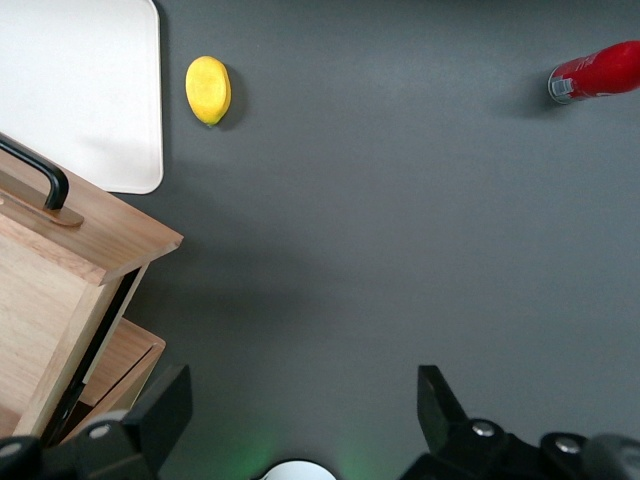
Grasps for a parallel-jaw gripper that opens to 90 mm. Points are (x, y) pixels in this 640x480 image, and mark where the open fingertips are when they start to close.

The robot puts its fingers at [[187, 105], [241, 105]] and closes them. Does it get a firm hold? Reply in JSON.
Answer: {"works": true}

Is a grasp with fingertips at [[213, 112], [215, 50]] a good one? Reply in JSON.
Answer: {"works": false, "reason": "finger_hits_object"}

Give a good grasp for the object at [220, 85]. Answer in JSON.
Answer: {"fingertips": [[183, 90], [243, 92]]}

